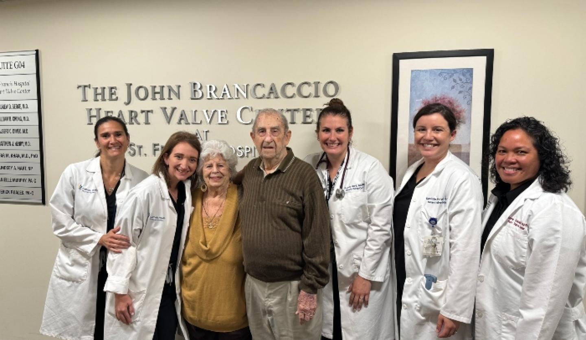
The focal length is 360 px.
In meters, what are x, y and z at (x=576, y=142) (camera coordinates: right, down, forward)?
(1.59, -0.15, 1.99)

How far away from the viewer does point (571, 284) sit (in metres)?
1.30

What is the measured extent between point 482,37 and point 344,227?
1.35 metres

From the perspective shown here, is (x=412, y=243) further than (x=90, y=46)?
No

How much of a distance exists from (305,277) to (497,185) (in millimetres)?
965

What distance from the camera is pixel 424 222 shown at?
63.9 inches

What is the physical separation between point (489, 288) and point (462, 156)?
85cm

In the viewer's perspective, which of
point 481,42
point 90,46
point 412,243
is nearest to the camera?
point 412,243

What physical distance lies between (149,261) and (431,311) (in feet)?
4.46

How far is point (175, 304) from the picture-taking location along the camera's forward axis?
1890 mm

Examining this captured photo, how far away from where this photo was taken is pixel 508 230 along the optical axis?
1421 mm

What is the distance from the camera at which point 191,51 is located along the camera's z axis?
7.73 ft

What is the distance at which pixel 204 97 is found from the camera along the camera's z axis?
2.37 meters

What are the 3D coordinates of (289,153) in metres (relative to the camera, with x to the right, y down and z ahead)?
(-0.02, -0.08, 1.77)

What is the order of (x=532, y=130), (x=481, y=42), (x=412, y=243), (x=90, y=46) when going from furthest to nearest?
1. (x=90, y=46)
2. (x=481, y=42)
3. (x=412, y=243)
4. (x=532, y=130)

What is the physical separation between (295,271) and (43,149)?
7.03ft

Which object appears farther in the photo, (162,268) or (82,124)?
(82,124)

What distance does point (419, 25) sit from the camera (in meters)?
2.09

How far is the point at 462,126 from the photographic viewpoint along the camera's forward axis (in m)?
2.07

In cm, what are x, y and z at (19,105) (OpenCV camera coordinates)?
(-199, -47, 259)

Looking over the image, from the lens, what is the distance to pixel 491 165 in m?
1.67

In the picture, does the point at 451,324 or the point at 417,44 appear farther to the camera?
the point at 417,44

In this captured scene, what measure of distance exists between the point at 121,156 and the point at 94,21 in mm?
1110
